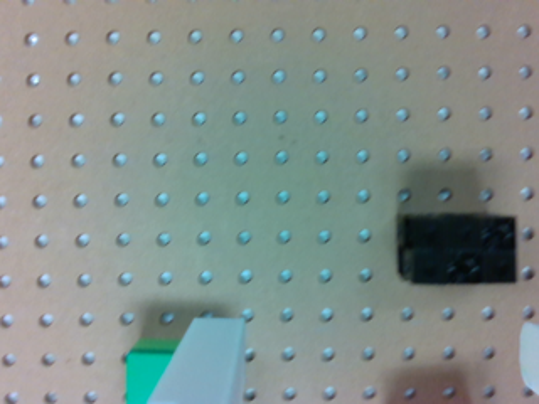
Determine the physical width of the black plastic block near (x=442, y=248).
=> 3.8 centimetres
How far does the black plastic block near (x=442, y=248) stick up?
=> 3.9 centimetres
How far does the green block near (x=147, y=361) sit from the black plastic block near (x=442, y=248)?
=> 17.8 centimetres
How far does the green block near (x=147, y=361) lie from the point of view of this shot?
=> 29.6 centimetres
